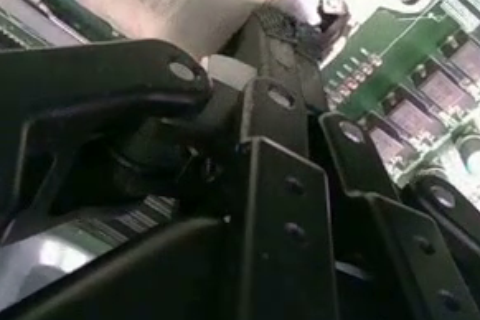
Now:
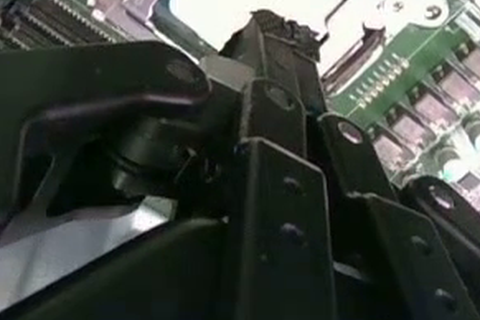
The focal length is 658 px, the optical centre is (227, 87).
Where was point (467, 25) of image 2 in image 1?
[456, 11]
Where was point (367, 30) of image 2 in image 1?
[324, 16]
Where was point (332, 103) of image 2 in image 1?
hidden
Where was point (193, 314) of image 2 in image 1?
on the gripper
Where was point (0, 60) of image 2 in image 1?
on the gripper
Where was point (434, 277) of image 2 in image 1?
on the gripper
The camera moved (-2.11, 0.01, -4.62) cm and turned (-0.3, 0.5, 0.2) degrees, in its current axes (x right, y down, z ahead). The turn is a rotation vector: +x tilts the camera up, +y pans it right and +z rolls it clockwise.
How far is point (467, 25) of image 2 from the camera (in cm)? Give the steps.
Same point in image 1: (456, 11)
Lens distortion: small
Corrected for the turn = (456, 11) rotated by (0.3, -0.5, -0.2) degrees = (449, 7)
Shift in x = 449 − 467 = -18 px
Pixels from centre = 449 − 227 = 222 px
Depth = (focal length × move right − pixels from centre × move ahead) / shift = (658 × (-2.11) − 222 × (-4.62)) / (-18) = (-1388.38 − (-1025.64)) / (-18) = -362.74 / (-18) = 20.2 cm
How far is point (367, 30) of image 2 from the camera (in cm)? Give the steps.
Same point in image 1: (324, 16)
Lens distortion: small
Corrected for the turn = (324, 16) rotated by (0.3, -0.5, -0.2) degrees = (318, 12)
Shift in x = 318 − 367 = -49 px
Pixels from centre = 318 − 227 = 91 px
Depth = (focal length × move right − pixels from centre × move ahead) / shift = (658 × (-2.11) − 91 × (-4.62)) / (-49) = (-1388.38 − (-420.42)) / (-49) = -967.96 / (-49) = 19.8 cm
